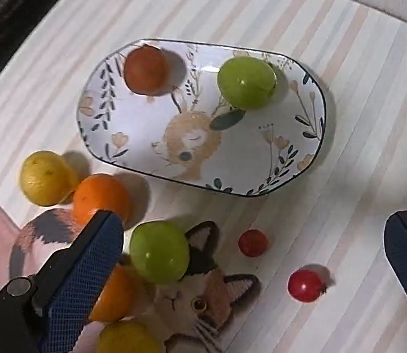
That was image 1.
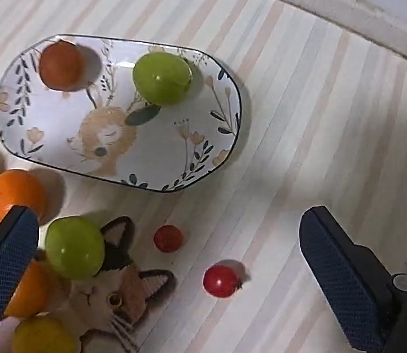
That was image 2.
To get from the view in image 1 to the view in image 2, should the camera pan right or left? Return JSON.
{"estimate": "right"}
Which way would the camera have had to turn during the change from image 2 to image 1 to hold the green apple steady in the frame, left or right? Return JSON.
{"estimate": "right"}
